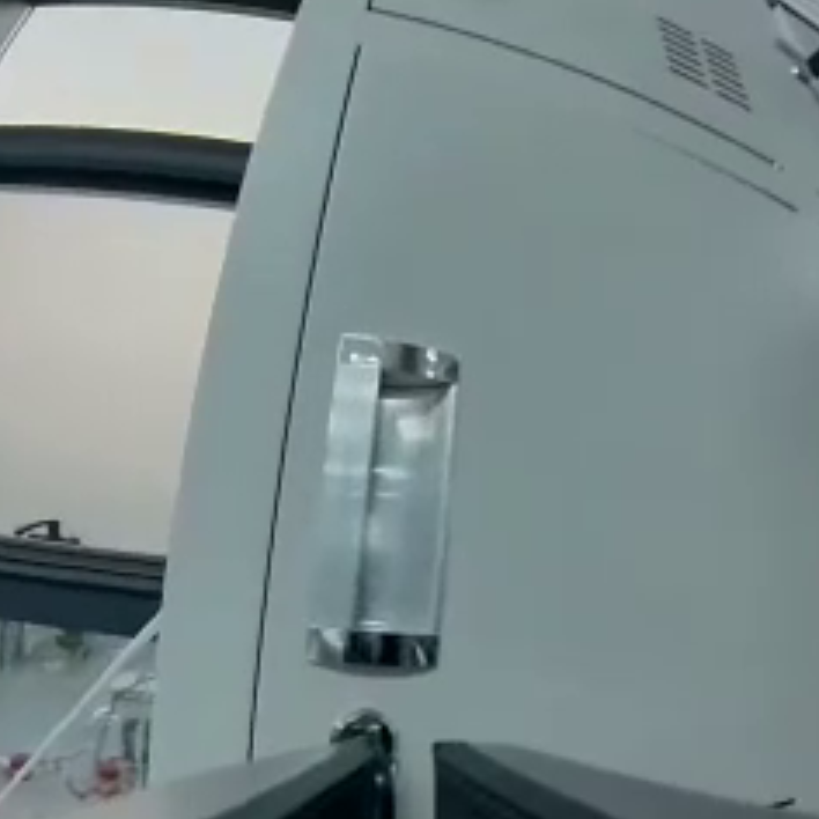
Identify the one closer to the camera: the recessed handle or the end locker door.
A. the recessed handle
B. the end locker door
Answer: A
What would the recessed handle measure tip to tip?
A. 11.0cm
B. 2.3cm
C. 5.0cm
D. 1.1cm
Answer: A
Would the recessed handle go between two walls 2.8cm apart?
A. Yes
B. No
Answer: B
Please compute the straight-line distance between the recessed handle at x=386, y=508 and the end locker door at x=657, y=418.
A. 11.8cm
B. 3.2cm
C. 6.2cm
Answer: A
